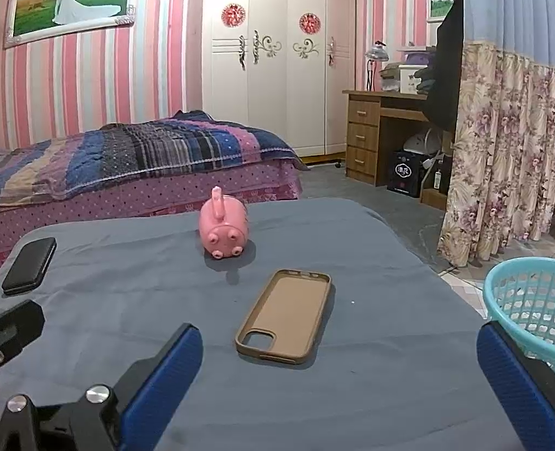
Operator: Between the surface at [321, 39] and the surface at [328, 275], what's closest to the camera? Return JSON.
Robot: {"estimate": "surface at [328, 275]"}
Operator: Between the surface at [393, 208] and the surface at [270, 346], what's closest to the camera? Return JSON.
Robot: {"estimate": "surface at [270, 346]"}
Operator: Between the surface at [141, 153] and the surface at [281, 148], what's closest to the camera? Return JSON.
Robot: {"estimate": "surface at [141, 153]"}
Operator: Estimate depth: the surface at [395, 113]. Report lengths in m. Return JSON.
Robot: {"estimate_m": 2.17}
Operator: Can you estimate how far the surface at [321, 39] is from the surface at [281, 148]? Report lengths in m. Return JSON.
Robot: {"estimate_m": 2.00}
